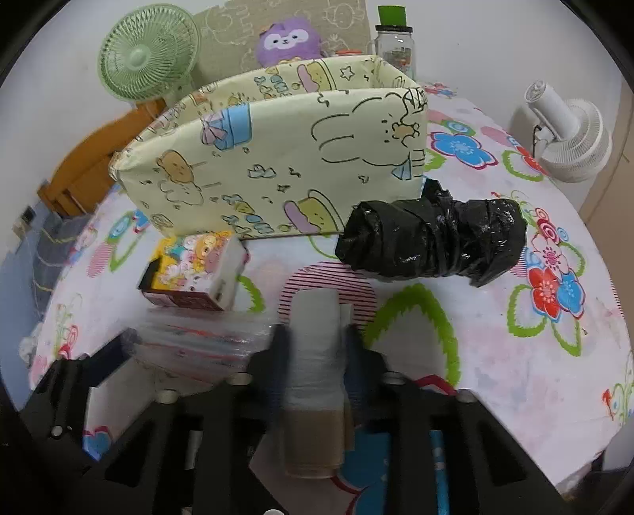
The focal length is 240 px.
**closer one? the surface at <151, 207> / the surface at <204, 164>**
The surface at <204, 164>.

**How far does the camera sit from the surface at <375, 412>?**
Around 6.6 centimeters.

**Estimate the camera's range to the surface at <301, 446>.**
Around 8.7 centimeters.

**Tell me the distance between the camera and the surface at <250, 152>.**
Around 11.0 centimeters.

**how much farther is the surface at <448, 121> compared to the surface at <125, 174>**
Around 14.4 centimeters.

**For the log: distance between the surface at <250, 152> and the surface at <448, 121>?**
Around 30.3 centimeters.

